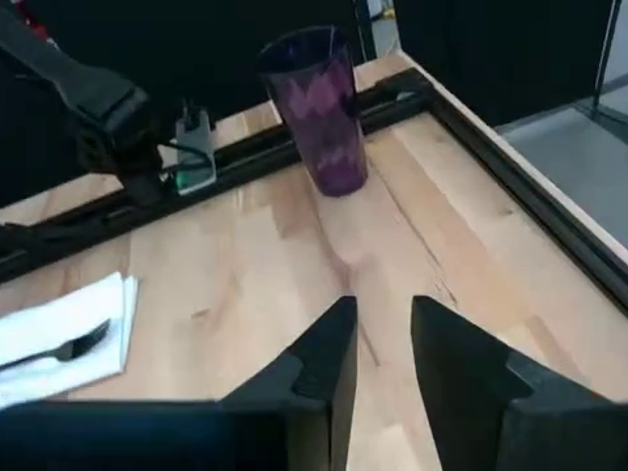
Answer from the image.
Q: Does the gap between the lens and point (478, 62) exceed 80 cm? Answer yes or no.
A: yes
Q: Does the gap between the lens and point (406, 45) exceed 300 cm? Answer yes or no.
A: no
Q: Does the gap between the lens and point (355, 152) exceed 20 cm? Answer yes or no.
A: yes
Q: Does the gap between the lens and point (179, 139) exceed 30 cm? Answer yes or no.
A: yes
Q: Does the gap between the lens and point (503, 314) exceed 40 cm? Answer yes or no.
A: no
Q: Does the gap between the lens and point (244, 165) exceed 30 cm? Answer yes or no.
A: yes
